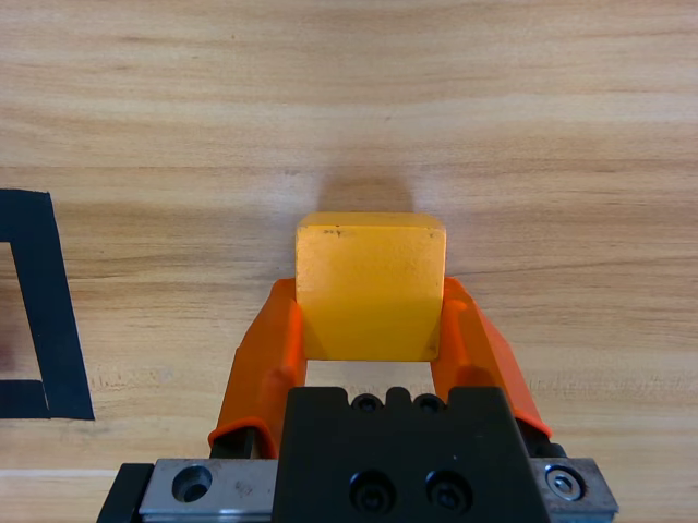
Query: What's the z-distance of the yellow cube located at (370, 287) from the camera?
Result: 11.9 cm
Query: Tell me the distance from the camera to the point at (212, 282).
Result: 17.2 cm
Query: How far apart, point to point, are the point at (197, 250) and the point at (136, 471)?
Result: 10.4 cm
